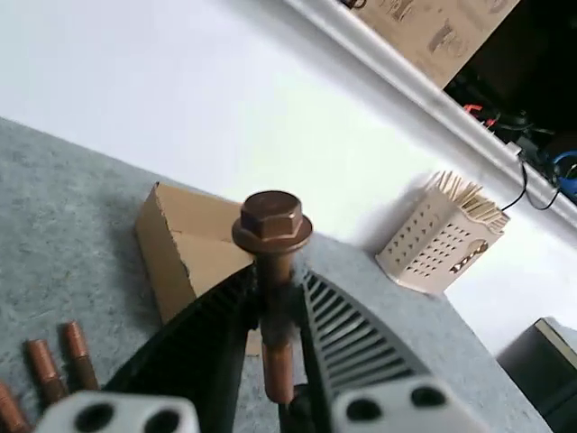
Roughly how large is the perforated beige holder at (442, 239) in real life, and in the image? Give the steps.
Physical size ≈ 15.7 cm
Opposite edges: (407, 287), (464, 213)
Size in pixels = √((464 − 407)² + (287 − 213)²) = 93 px
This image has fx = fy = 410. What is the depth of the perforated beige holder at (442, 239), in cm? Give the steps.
Depth = focal length × physical size / size in pixels = 410 × 15.7 / 93 = 69.2 cm
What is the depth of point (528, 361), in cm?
118.9
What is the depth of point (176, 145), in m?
0.484
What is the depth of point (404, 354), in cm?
8.9
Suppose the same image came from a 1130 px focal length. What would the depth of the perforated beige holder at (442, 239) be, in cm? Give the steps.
Depth = focal length × physical size / size in pixels = 1130 × 15.7 / 93 = 190.8 cm
